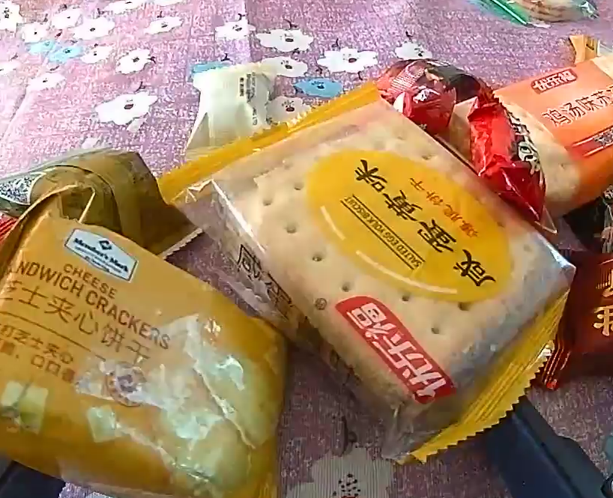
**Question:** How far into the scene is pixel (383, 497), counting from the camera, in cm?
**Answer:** 9.6

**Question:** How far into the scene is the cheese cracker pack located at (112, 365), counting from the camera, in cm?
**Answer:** 7.0

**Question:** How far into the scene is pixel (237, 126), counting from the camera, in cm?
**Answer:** 15.2

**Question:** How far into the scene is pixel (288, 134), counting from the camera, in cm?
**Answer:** 12.9

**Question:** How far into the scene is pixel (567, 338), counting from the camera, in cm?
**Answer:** 11.0

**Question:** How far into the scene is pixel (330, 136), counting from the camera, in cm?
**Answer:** 12.6

